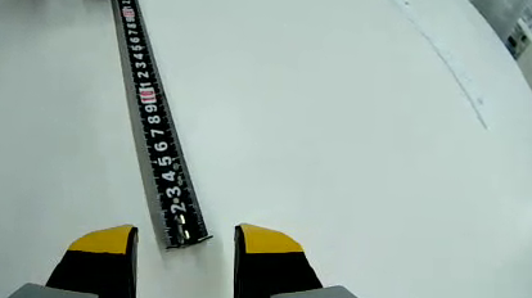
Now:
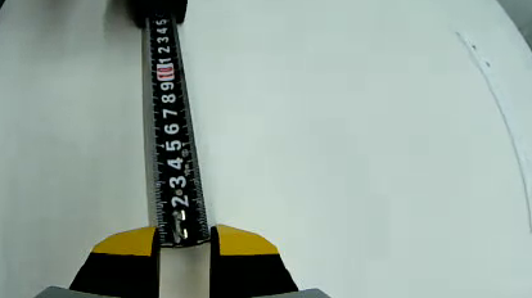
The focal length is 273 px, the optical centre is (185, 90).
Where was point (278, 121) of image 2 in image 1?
[219, 43]
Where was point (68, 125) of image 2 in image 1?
[66, 65]
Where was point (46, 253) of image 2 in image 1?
[57, 158]
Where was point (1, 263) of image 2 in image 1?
[16, 182]
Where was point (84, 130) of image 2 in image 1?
[79, 66]
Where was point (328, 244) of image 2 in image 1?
[276, 118]
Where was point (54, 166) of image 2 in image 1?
[58, 93]
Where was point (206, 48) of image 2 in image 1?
[161, 6]
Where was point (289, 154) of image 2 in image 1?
[231, 61]
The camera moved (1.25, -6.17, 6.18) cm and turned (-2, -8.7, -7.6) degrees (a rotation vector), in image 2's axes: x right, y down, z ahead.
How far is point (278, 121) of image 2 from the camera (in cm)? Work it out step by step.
Match in image 1: (219, 43)
Lens distortion: small
Corrected for the turn = (219, 43) rotated by (2, 8.7, 7.6) degrees = (269, 39)
Disparity in y = 39 - 121 = -82 px
Pixels from centre = 39 - 90 = -51 px
Depth = (focal length * move down - pixels from centre * move ahead) / disparity = (273 * (-6.17) - (-51) * 6.18) / (-82) = (-1684.41 - (-315.18)) / (-82) = -1369.23 / (-82) = 16.7 cm
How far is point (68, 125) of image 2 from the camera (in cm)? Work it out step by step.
Match in image 1: (66, 65)
Lens distortion: too large to triangulate
Depth ≈ 16.3 cm
